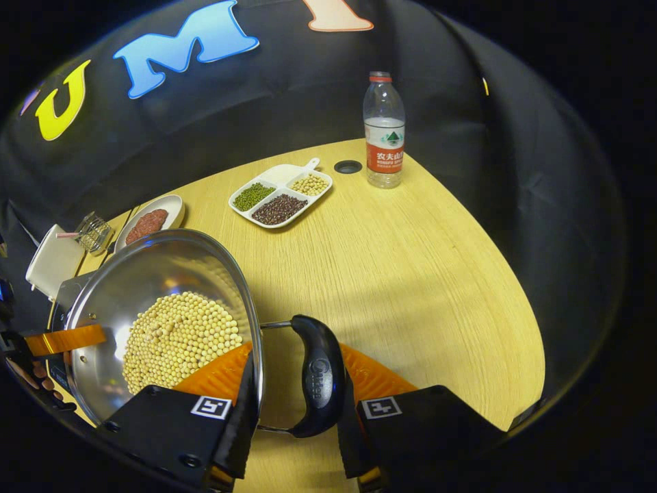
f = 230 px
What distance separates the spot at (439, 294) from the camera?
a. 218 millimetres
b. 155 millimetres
a. 218 millimetres
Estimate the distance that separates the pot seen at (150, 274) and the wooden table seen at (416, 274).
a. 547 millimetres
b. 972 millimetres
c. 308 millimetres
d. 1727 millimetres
c. 308 millimetres
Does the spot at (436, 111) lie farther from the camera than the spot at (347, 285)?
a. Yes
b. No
a. Yes
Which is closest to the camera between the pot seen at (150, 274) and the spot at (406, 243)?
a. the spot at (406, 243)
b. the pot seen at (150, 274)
b. the pot seen at (150, 274)
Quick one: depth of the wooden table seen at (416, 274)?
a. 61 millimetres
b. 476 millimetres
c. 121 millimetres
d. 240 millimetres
d. 240 millimetres
